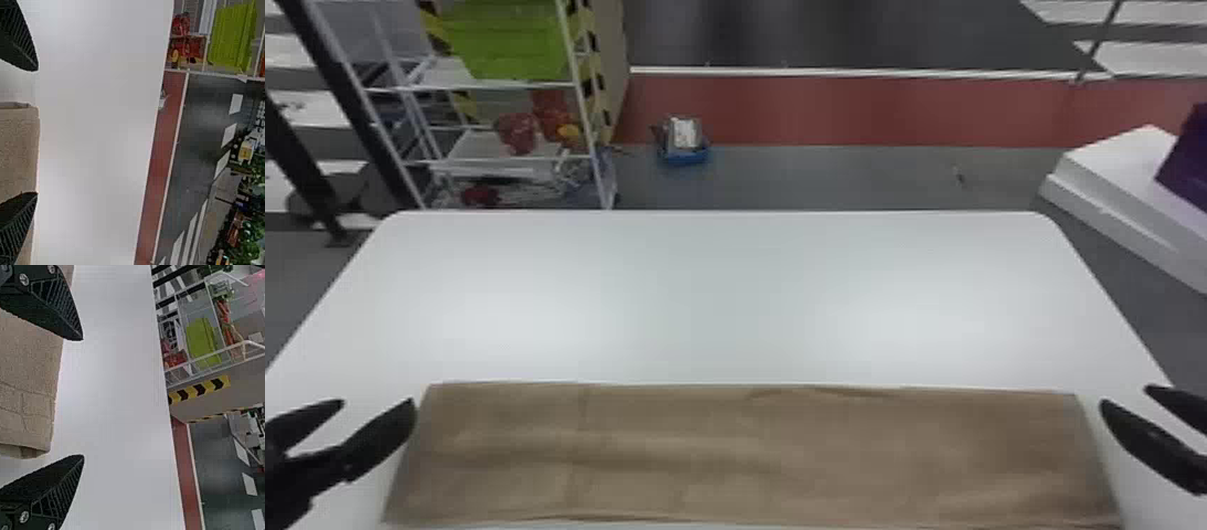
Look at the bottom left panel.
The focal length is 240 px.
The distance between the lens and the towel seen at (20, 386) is 28.4 centimetres.
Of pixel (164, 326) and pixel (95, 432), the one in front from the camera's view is pixel (95, 432).
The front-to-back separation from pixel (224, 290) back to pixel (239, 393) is 60.3 centimetres.
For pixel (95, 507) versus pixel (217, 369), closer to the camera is pixel (95, 507).
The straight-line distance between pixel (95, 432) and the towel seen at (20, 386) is 14.3 centimetres.
